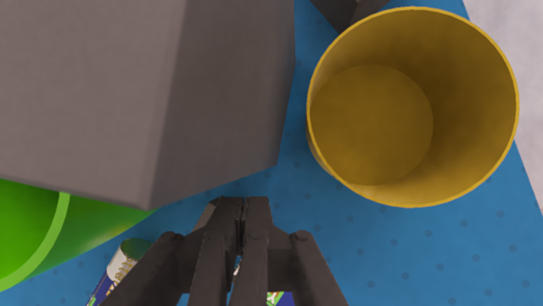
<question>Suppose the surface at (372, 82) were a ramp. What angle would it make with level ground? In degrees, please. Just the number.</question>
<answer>0</answer>
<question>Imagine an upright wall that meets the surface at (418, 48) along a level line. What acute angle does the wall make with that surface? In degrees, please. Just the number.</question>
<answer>1</answer>
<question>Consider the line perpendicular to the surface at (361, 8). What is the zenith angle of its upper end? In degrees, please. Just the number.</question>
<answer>90</answer>
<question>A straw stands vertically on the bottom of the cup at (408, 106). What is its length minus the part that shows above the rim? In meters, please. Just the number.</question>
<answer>0.059</answer>
